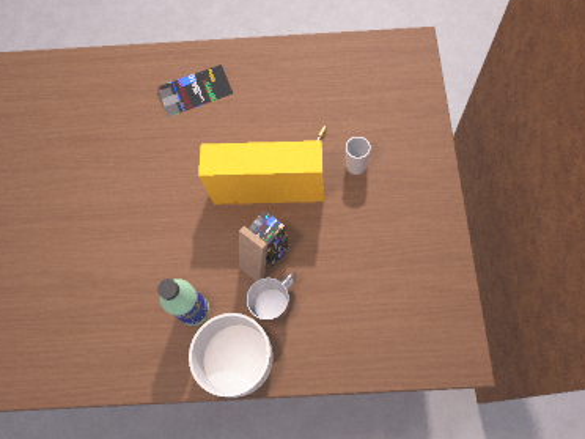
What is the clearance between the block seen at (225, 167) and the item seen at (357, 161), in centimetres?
4 centimeters.
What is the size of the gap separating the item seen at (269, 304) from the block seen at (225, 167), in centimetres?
15 centimeters.
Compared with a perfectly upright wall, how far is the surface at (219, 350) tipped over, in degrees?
90 degrees.
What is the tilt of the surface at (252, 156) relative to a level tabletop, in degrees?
0 degrees.
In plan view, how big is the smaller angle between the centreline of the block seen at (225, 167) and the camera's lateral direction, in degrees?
0 degrees.
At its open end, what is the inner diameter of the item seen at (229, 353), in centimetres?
12 centimeters.
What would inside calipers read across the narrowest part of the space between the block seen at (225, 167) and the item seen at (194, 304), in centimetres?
18 centimeters.
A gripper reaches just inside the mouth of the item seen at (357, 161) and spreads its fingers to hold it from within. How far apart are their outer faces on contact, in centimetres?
4 centimeters.
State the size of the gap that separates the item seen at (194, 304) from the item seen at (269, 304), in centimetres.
8 centimeters.
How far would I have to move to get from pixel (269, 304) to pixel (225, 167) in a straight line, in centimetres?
25 centimeters.
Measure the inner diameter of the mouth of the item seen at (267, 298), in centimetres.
7 centimeters.
